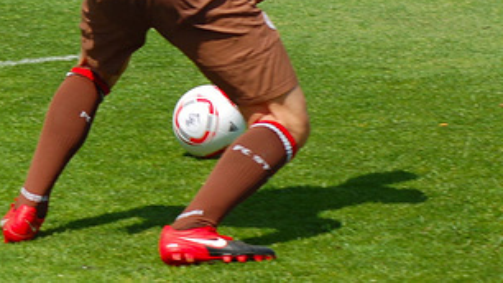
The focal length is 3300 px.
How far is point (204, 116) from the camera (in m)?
11.211
